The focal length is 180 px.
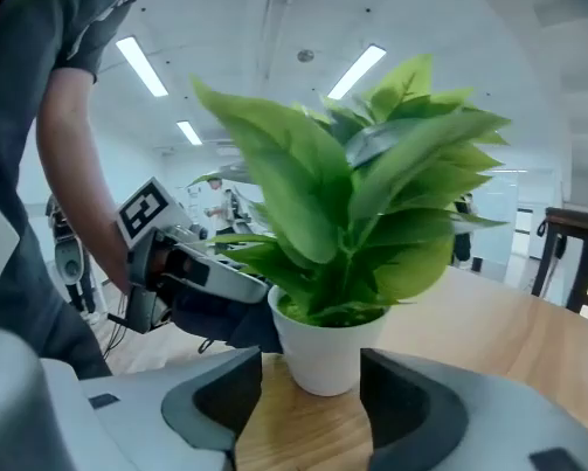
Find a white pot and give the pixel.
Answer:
[326,351]

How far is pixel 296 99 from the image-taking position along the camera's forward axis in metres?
3.655

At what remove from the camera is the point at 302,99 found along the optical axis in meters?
3.656

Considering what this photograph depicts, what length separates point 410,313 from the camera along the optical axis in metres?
0.269

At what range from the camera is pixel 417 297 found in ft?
1.079
